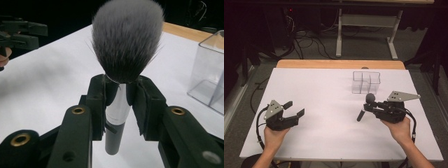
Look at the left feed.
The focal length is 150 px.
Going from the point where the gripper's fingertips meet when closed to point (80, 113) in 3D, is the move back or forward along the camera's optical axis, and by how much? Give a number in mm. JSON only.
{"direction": "back", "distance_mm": 43}

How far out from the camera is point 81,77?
0.366m

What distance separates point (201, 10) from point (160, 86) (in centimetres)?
181.1

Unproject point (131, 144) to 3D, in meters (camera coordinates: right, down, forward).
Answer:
(0.029, 0.092, 0.231)

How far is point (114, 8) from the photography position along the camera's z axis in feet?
0.215

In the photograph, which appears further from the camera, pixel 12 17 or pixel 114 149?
pixel 12 17

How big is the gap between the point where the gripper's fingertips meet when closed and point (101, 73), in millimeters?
261

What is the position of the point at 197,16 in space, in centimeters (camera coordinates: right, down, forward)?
(95.0, -75.0, 170.3)

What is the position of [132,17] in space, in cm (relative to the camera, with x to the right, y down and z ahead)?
(0.8, -2.8, 6.4)

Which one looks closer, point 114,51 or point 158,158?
point 114,51

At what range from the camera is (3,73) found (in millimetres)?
429

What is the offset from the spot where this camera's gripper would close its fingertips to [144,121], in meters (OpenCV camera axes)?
(0.012, 0.014, -0.029)

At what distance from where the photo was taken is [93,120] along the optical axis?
3.11 inches

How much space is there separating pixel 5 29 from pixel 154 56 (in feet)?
1.099

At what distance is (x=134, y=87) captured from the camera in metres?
0.096

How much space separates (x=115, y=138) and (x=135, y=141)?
0.291ft

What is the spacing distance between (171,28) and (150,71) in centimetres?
26.7

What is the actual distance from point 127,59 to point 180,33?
0.495 metres

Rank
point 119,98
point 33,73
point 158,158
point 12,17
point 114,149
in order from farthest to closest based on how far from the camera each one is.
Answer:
point 33,73 → point 12,17 → point 158,158 → point 114,149 → point 119,98

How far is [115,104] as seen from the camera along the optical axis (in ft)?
0.330

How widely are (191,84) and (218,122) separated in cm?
6.9

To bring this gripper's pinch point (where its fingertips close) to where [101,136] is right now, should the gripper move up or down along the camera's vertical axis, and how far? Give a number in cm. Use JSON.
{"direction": "down", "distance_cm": 2.2}

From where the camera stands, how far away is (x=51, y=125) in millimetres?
277

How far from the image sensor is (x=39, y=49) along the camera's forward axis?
1.683ft

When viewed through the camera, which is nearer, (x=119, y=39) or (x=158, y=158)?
(x=119, y=39)

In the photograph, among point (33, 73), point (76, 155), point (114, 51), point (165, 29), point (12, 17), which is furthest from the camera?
point (165, 29)

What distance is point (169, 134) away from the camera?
67mm
